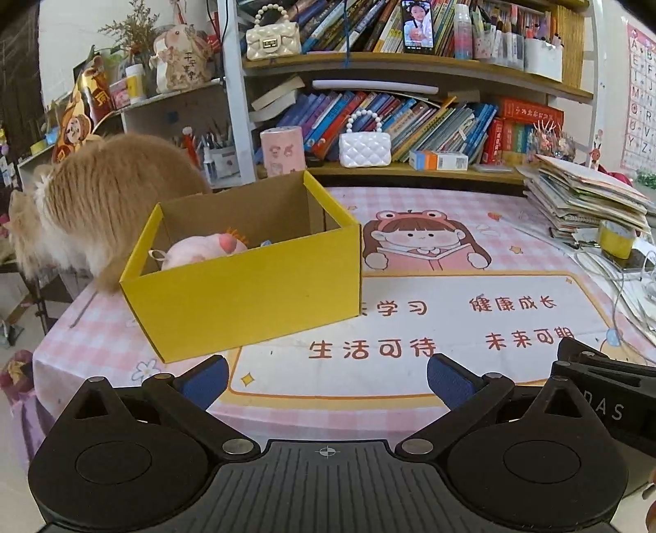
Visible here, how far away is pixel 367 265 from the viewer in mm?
436

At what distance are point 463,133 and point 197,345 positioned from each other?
30.11 inches

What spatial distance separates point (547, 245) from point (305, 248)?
0.47 meters

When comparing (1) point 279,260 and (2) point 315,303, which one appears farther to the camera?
(2) point 315,303

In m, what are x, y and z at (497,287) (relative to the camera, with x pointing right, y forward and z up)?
(0.233, 0.380, -0.007)

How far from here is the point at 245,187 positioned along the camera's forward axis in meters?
0.43

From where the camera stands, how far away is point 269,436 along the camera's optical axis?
0.803 ft

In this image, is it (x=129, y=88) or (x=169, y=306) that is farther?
(x=129, y=88)

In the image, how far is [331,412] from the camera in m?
0.26

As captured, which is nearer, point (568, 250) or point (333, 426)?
point (333, 426)

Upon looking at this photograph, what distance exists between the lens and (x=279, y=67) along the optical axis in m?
0.63

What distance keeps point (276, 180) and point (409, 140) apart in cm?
43.7

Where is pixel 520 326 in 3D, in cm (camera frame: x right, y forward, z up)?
(23.4, 31.9, -5.4)

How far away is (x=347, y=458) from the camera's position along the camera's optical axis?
0.06 m

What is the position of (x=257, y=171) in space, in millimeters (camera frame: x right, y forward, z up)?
(-183, 731, 284)

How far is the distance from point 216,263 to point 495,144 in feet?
2.52

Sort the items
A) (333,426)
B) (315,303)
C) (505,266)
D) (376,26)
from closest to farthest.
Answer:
(333,426), (315,303), (505,266), (376,26)

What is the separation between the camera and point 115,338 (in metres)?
0.34

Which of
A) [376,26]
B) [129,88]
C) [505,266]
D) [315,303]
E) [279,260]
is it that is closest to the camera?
[279,260]

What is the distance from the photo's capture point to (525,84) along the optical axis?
0.57 m

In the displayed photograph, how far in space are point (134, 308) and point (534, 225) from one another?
0.70 meters

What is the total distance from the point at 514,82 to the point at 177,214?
2.824ft

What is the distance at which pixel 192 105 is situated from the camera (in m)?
0.86
